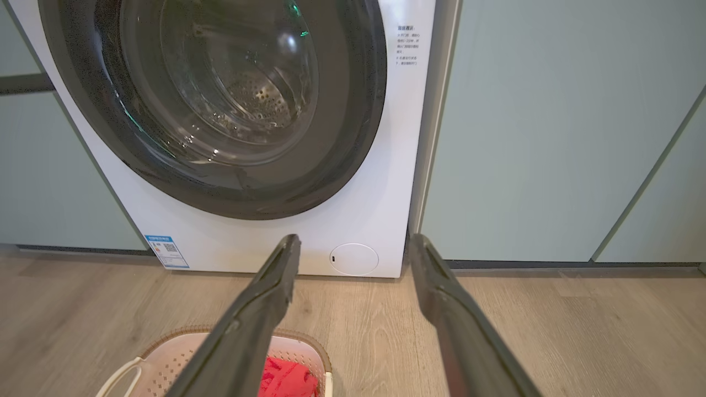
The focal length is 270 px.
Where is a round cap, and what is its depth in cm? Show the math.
Location: (354, 259)
Edge pixels: (331, 259), (378, 259)
Size in the image = 378 − 331 = 47 px
True size ≈ 10.9 cm
Depth = focal length × true size ÷ size in the image = 270 × 10.9 ÷ 47 = 62.6 cm
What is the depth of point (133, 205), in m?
0.569
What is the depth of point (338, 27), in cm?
34.6
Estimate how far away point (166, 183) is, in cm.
49.2
